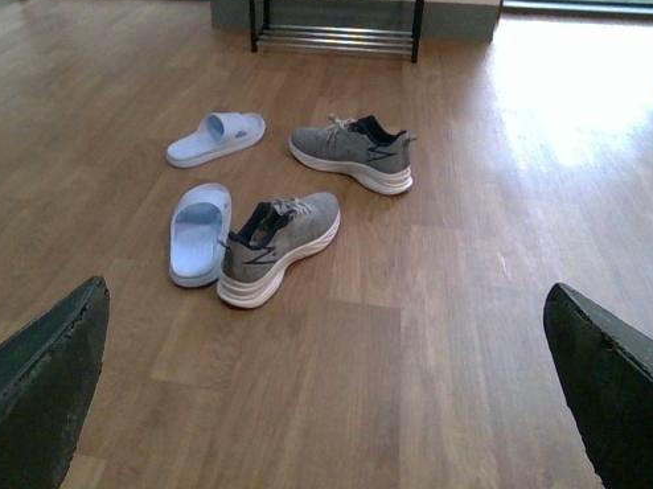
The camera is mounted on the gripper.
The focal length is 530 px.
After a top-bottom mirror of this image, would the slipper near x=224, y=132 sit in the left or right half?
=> left
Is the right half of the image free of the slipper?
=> yes
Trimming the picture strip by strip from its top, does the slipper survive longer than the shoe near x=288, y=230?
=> no
